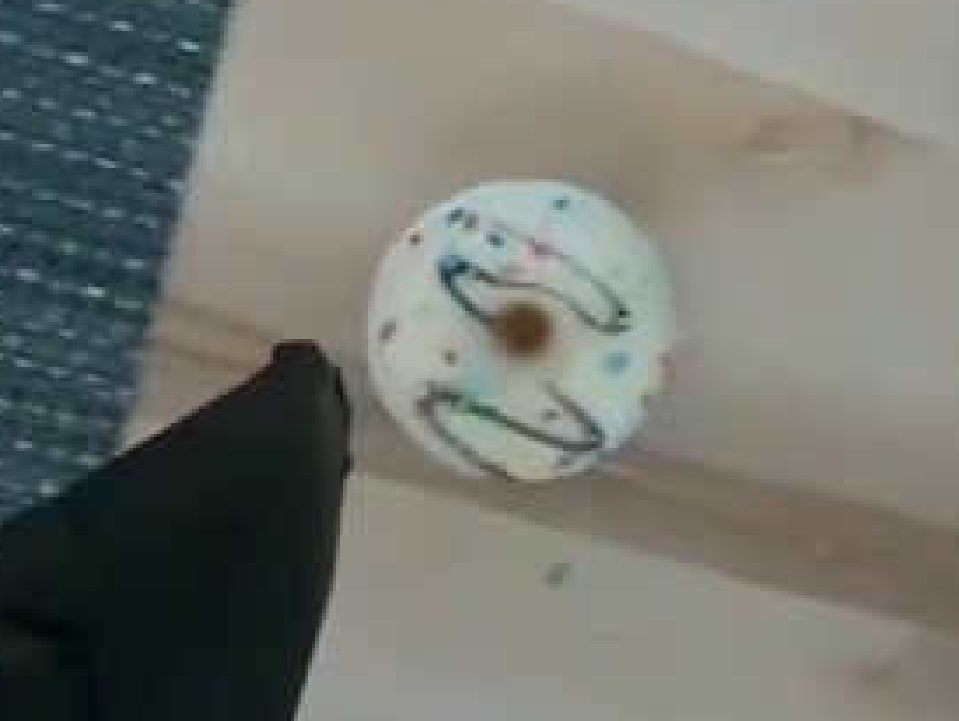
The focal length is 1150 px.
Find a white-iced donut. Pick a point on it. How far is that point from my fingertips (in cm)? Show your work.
Where the fingertips would meet: at (678, 398), depth ≈ 10.9 cm
White-iced donut: at (519, 302), depth ≈ 17.9 cm
Ahead = object depth - fingertip depth = 17.9 - 10.9 = 7.0 cm
Right of the fingertips ≈ -1.8 cm
Down from the fingertips ≈ -0.3 cm
Distance = √(ahead² + right² + down²) = √(7.0² + (-1.8)² + (-0.3)²) = 7.2 cm
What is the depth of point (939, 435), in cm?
21.0
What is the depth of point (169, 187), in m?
0.182
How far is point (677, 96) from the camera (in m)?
0.190
